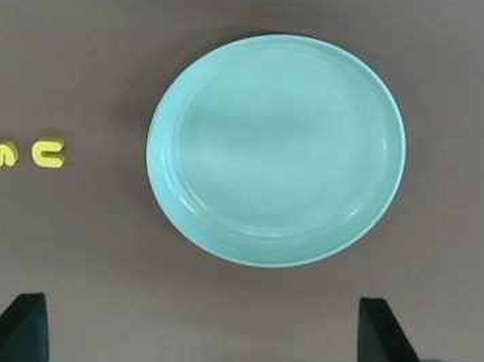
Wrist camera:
Range to the blue plate at x=276, y=140 (centimeters)? Reply in plain English.
Looks like 43 centimeters.
For alignment with the blue plate at x=276, y=140, how should the TCP move across and up or down in its own frame (centimeters)? Reply in plain English.
Move 4 centimeters to the right and 1 centimeter up.
